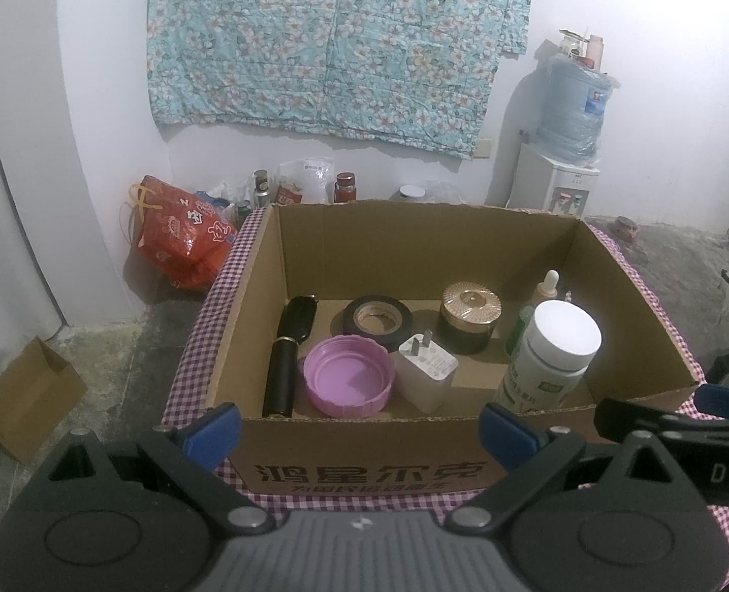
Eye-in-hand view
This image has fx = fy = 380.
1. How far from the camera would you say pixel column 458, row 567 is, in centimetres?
Maybe 4.6 centimetres.
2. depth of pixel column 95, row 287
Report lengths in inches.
It's 34.7 inches away.
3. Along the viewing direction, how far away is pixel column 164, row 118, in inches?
I'd estimate 42.2 inches.
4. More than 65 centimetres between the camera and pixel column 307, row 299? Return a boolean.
False
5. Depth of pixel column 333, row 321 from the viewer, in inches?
About 14.5 inches.
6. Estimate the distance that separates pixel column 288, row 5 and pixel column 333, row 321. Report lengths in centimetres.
My estimate is 113.6 centimetres.
